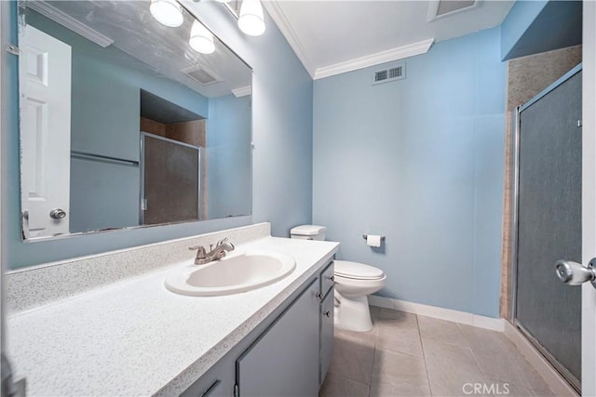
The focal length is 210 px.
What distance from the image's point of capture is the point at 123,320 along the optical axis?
47 cm

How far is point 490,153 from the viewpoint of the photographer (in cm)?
164

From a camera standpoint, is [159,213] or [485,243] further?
[485,243]

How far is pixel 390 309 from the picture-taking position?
6.37ft

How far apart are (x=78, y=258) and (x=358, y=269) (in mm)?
1548

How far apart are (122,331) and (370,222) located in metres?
1.91

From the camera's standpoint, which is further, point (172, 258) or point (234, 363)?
point (172, 258)

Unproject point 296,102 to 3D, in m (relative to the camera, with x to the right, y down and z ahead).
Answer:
(-0.01, -0.87, 1.93)

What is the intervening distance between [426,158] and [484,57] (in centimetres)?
86

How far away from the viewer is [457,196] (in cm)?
173

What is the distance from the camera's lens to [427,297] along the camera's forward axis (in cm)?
183

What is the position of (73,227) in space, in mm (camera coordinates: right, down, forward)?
(-657, 84, 619)

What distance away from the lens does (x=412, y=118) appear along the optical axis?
187 centimetres

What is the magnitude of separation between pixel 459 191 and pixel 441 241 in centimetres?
44

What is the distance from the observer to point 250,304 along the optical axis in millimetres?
540

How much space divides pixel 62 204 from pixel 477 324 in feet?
8.33

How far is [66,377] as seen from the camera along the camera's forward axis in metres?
0.31

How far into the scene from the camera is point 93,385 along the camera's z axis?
0.30 m

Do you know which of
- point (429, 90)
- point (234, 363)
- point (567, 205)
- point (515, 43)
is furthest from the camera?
point (429, 90)

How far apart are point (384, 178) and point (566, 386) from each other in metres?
1.55

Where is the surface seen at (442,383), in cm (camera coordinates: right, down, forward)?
(80, 103, 117)

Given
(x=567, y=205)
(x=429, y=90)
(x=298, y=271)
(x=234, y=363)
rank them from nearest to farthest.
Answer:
1. (x=234, y=363)
2. (x=298, y=271)
3. (x=567, y=205)
4. (x=429, y=90)

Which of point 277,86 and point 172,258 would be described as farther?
point 277,86
